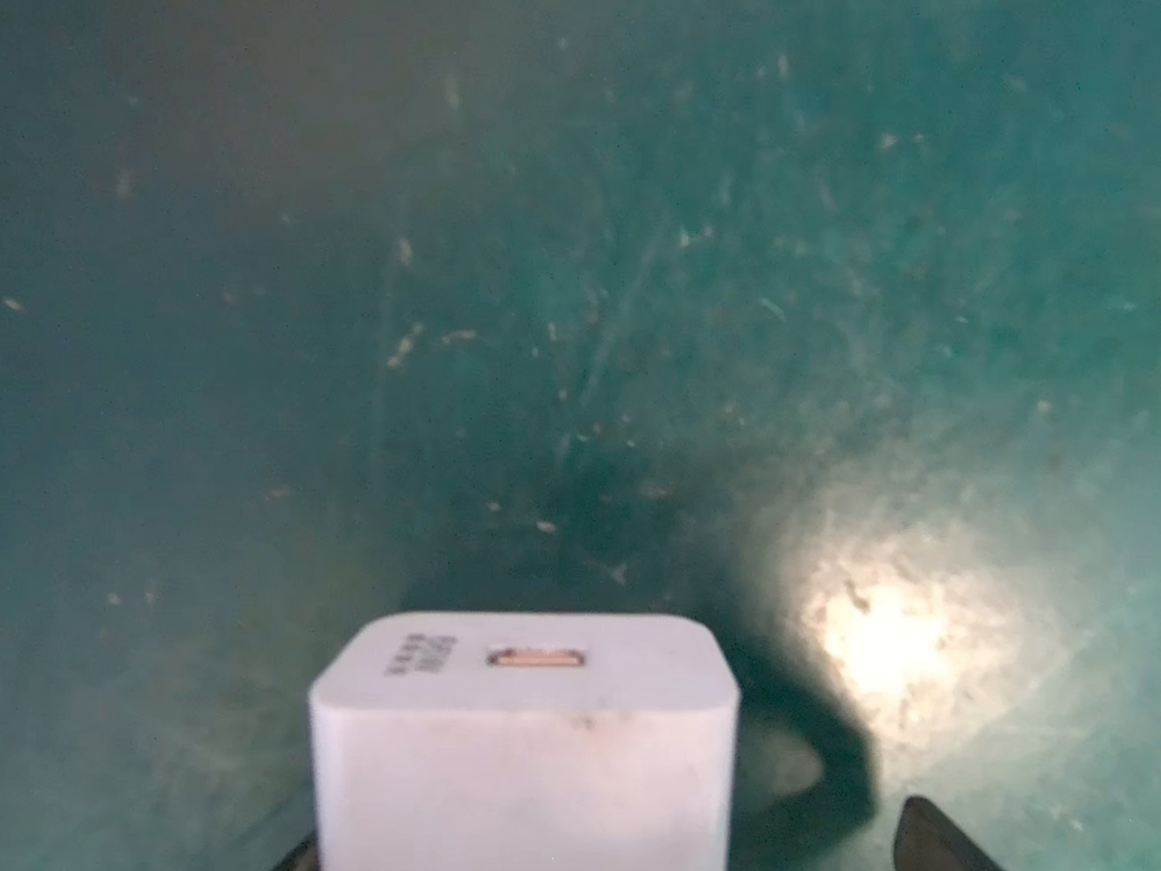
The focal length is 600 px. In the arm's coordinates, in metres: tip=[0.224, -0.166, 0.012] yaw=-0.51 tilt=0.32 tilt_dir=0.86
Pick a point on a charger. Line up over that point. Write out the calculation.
Charger: at (484, 826)
Spot straight below the gripper: (630, 793)
Error right in the image ≈ -0.018 m
Error up in the image ≈ 0.020 m, ignoring height (the point only appears below the landing spot because of the viewpoint)
Image right, in the arm's axes = (cos(yaw), sin(yaw)) = (cos(-0.51), sin(-0.51)) = (0.873, -0.488)
Image up, in the arm's axes = (-sin(yaw), cos(yaw)) = (0.488, 0.873)
Move = error right × image right + error up × image up = -0.018 × (0.873, -0.488) + 0.020 × (0.488, 0.873) = (-0.006, 0.026) m
New position = tip + move = (0.224, -0.166) + (-0.006, 0.026) = (0.218, -0.140) m
Distance to move = √((-0.006)² + 0.026²) = 0.027 m
Lined up before the move (within 0.02 m)? 0.027 ≥ 0.02, so no
